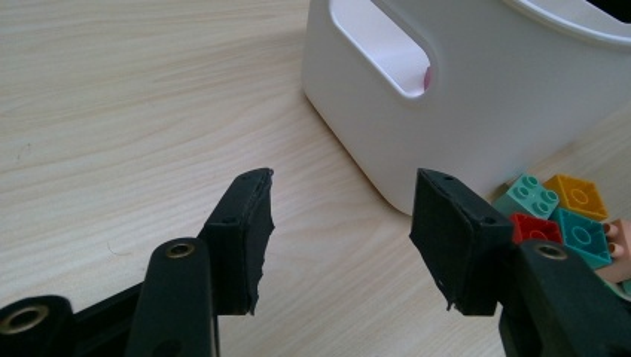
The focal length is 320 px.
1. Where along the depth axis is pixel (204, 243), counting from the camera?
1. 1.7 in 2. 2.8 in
2
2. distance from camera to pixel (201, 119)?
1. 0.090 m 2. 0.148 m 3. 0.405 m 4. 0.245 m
4
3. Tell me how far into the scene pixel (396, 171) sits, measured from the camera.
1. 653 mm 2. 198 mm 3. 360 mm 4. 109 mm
2
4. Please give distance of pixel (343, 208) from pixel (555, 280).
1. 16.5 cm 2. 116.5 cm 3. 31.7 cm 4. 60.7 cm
1
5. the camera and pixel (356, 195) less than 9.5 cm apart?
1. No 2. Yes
1
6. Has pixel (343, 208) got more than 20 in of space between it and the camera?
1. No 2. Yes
1
